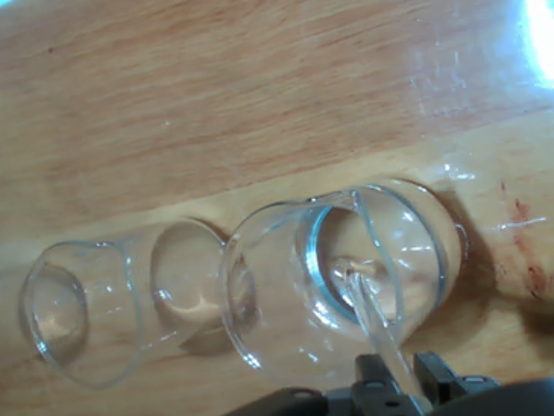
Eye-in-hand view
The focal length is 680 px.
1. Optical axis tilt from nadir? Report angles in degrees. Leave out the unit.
30
